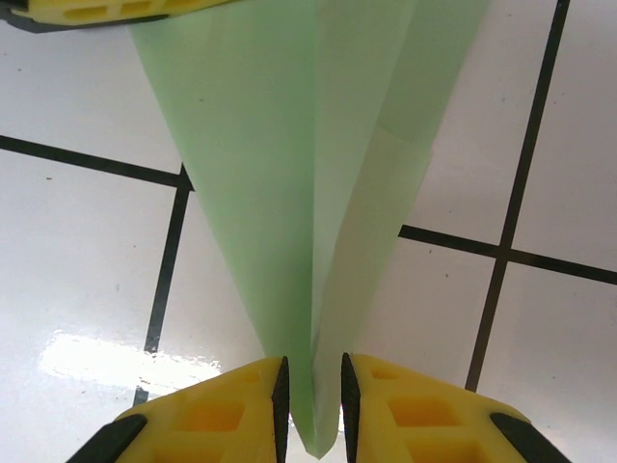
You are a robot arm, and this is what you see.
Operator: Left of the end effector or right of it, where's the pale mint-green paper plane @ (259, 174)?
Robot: From what I can see, left.
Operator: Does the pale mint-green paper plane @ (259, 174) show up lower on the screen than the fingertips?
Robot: No.
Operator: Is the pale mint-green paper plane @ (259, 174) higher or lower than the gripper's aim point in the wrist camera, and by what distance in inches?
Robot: About 1.5 inches up.
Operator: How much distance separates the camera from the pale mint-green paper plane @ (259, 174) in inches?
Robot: Somewhere near 4.4 inches.
